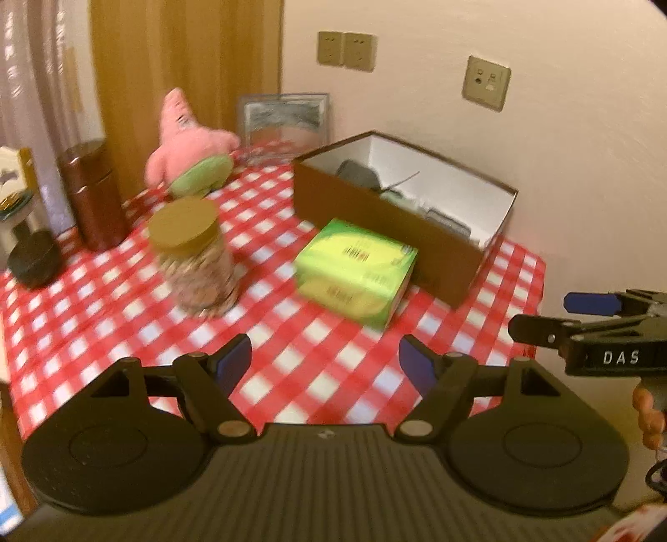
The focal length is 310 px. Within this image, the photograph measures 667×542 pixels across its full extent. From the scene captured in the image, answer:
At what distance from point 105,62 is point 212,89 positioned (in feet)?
0.95

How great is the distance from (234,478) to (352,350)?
34.2 cm

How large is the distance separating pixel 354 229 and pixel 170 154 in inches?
15.86

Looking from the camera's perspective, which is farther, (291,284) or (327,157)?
(327,157)

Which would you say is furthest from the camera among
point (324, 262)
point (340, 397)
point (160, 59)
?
point (160, 59)

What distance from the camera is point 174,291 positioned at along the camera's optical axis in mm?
359

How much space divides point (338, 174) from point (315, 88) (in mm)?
322

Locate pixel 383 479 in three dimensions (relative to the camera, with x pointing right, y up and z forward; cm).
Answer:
(1.0, -3.9, 4.5)

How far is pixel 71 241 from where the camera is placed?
0.49m

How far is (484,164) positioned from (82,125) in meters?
0.87

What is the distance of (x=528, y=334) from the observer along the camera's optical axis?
17.0cm

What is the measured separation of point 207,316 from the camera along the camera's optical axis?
39.4 centimetres

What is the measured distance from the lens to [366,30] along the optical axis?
1.774 feet

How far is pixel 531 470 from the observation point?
0.04 m

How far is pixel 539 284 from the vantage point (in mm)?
474

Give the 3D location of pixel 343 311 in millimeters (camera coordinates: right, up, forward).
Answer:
(23, -62, 398)

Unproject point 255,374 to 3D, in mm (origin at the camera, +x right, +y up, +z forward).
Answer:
(-82, -131, 345)

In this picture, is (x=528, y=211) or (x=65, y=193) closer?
(x=65, y=193)

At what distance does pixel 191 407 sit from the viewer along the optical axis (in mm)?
71

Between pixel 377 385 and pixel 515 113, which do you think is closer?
pixel 377 385

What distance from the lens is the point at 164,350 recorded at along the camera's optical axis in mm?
354

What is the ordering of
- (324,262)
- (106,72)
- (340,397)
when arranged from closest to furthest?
(340,397)
(324,262)
(106,72)

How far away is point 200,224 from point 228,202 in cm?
29.3
